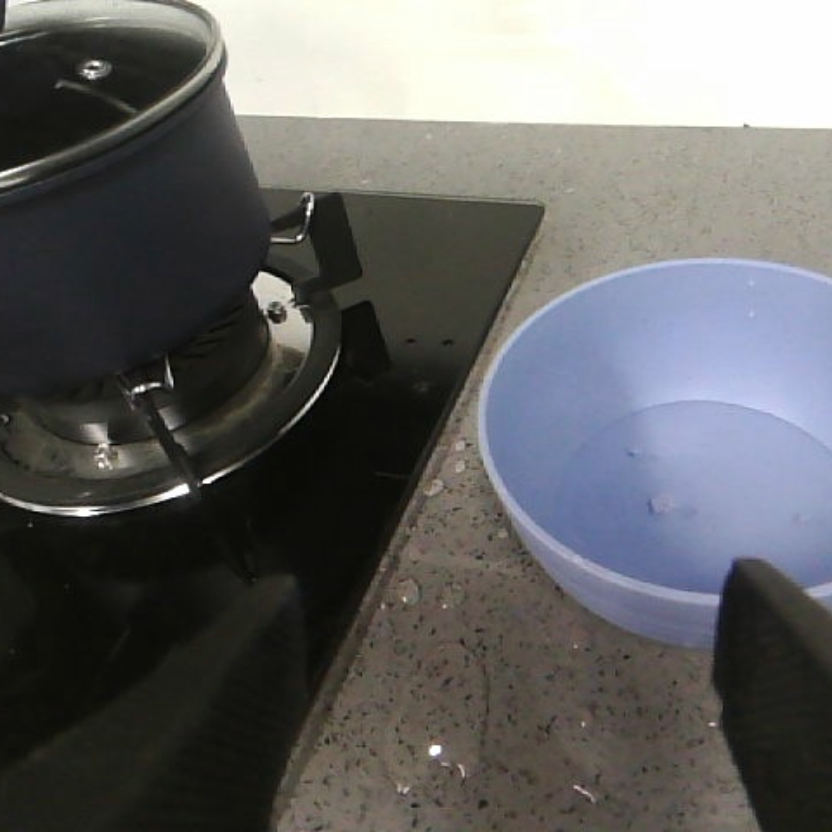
Query: I need the approach-axis distance from the fingertips to the pot seen at column 113, row 221.
Result: About 18.6 centimeters.
Query: wrist camera: gripper needs up or down to point at the pot seen at column 113, row 221?
Result: Up.
Query: For the next grasp on the pot seen at column 113, row 221, shift left or shift right?
Result: Left.
Query: What's the distance to the lighter blue bowl seen at column 690, row 416 from the camera position?
Result: About 33.0 centimeters.
Query: Tell me whether the lighter blue bowl seen at column 690, row 416 is left or right of the end effector.
Result: Right.
